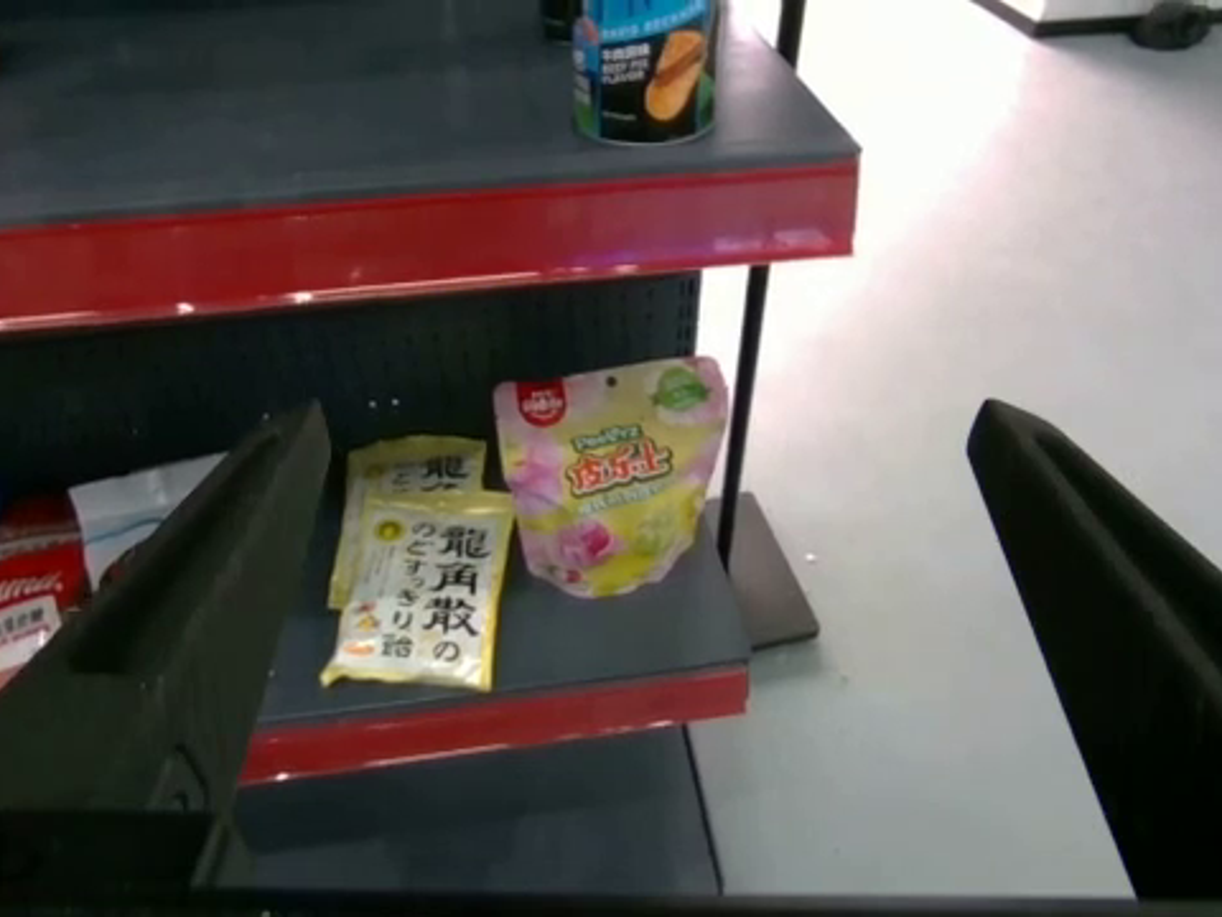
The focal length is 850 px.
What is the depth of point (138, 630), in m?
0.086
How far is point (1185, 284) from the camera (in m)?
1.909
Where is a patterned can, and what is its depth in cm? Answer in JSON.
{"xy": [645, 62], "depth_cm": 34.5}
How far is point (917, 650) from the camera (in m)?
1.274
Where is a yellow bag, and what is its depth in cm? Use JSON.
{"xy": [416, 561], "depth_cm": 71.9}
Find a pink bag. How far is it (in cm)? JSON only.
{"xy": [609, 472], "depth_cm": 64.4}
